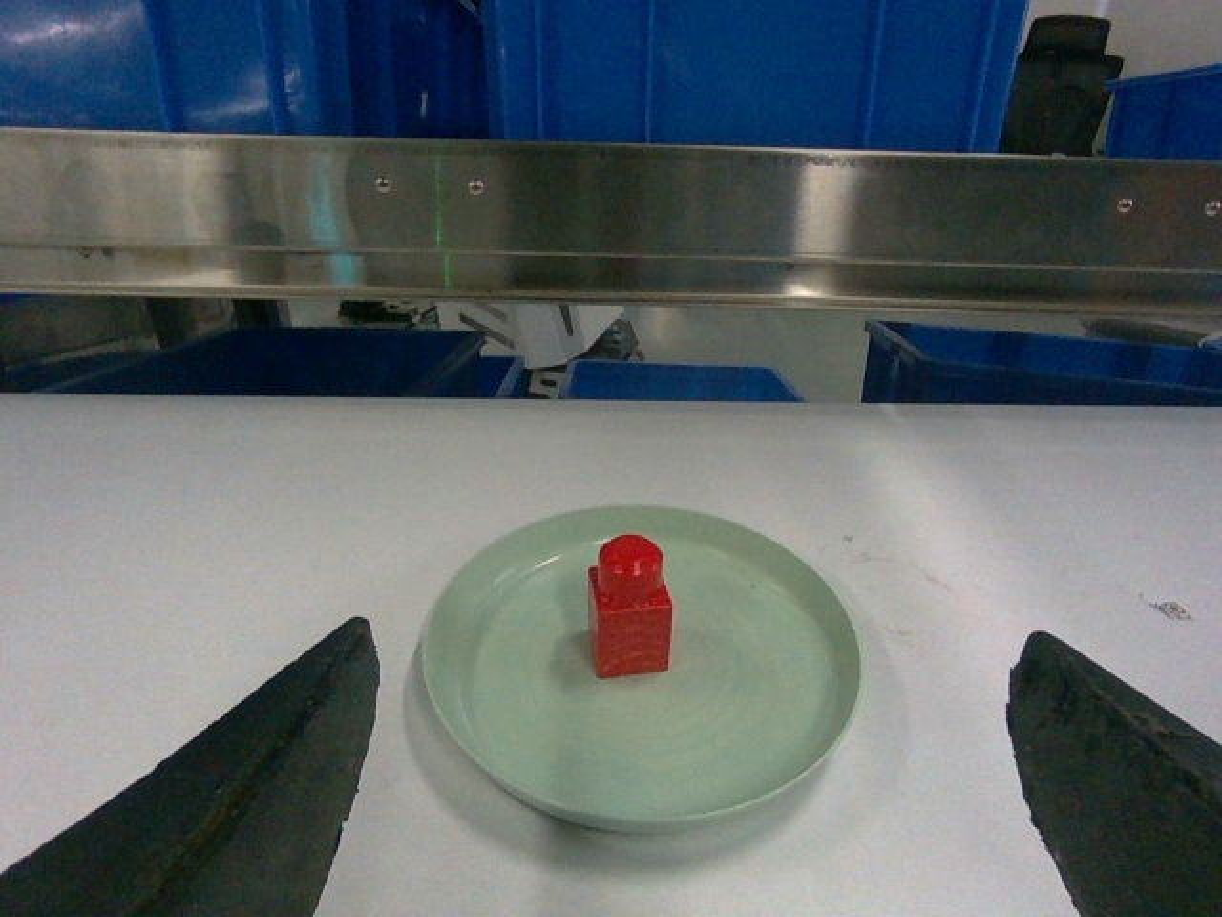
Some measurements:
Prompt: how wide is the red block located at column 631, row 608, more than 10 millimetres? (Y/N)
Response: Y.

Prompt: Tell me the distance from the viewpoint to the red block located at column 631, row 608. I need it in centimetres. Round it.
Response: It's roughly 30 centimetres from the lens.

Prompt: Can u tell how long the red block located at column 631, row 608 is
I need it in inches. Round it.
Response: 2 inches.

